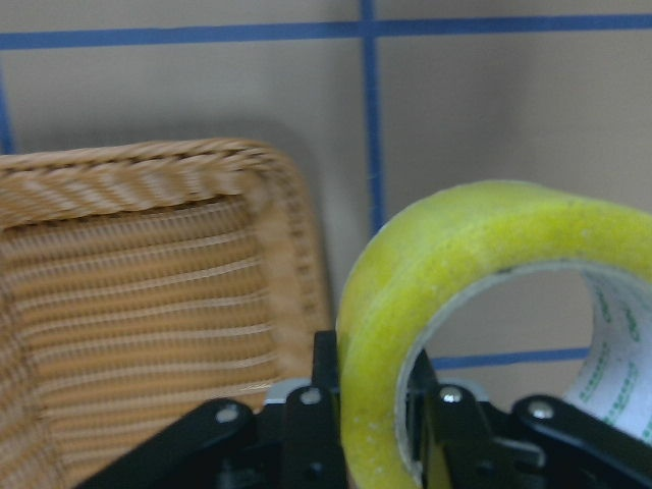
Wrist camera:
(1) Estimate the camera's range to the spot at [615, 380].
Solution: About 16.7 cm.
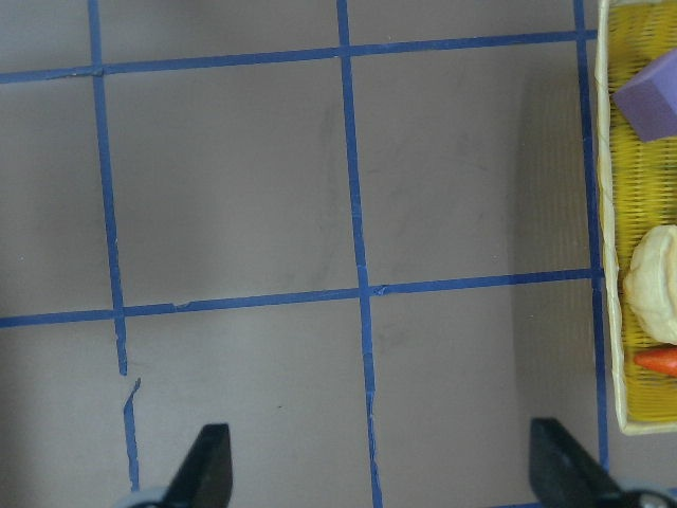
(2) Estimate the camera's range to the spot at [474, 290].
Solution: About 49.7 cm.
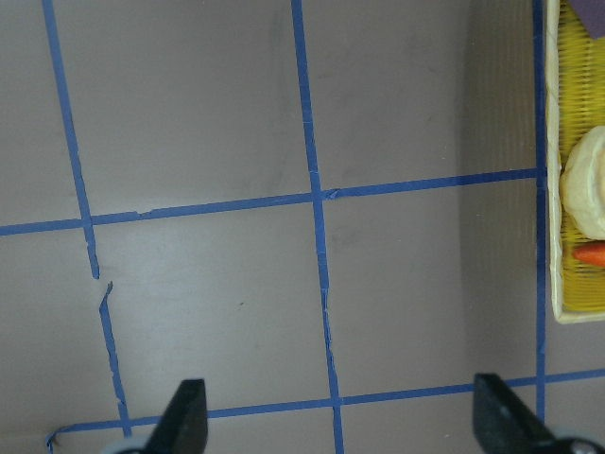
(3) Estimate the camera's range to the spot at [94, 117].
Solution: About 44.8 cm.
